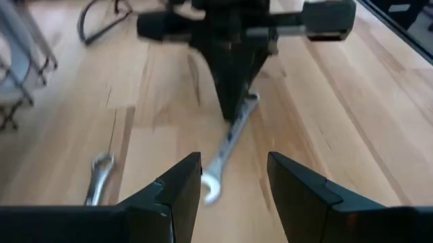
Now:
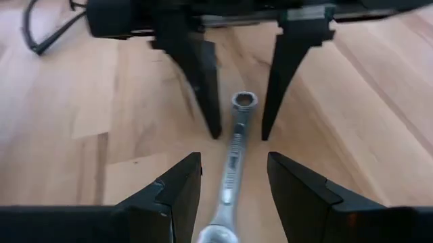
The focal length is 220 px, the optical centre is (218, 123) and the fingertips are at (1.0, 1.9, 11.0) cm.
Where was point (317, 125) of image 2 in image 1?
[291, 120]
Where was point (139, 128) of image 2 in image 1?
[159, 106]
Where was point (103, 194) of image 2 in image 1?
[127, 150]
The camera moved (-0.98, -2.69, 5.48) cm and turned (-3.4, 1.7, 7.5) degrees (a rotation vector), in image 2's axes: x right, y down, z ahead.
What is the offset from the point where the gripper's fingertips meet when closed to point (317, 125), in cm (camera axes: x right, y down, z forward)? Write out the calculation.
Match in image 1: (291, 120)
Lens distortion: small
Without the rotation = (291, 120) rotated by (3.4, -1.7, -7.5) degrees = (282, 98)
Disparity in x = 282 - 317 = -35 px
Pixels from centre = 282 - 218 = 64 px
Depth = (focal length * move right - pixels from centre * move ahead) / disparity = (220 * (-0.98) - 64 * 5.48) / (-35) = (-215.6 - 350.72) / (-35) = -566.32 / (-35) = 16.2 cm
Right of the camera = (x - centre x) * depth / focal length = (317 - 218) * 16.2 / 220 = 7.3 cm
Down from the camera = (y - centre y) * depth / focal length = (125 - 123) * 16.2 / 220 = 0.1 cm
Offset = (right, down, depth) - fingertips = (7.3, 0.1, 16.2) - (1.0, 1.9, 11.0) = (6.3, -1.8, 5.2) cm
Between the fingers? no
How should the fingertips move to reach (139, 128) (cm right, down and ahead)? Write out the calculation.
Match in image 1: (159, 106)
Lens distortion: small
Without the rotation = (159, 106) rotated by (3.4, -1.7, -7.5) degrees = (149, 101)
Disparity in y = 101 - 128 = -27 px
Pixels from centre = 101 - 123 = -22 px
Depth = (focal length * move down - pixels from centre * move ahead) / disparity = (220 * (-2.69) - (-22) * 5.48) / (-27) = (-591.8 - (-120.56)) / (-27) = -471.24 / (-27) = 17.5 cm
Right of the camera = (x - centre x) * depth / focal length = (139 - 218) * 17.5 / 220 = -6.3 cm
Down from the camera = (y - centre y) * depth / focal length = (128 - 123) * 17.5 / 220 = 0.4 cm
Offset = (right, down, depth) - fingertips = (-6.3, 0.4, 17.5) - (1.0, 1.9, 11.0) = (-7.3, -1.5, 6.5) cm
Between the fingers? no
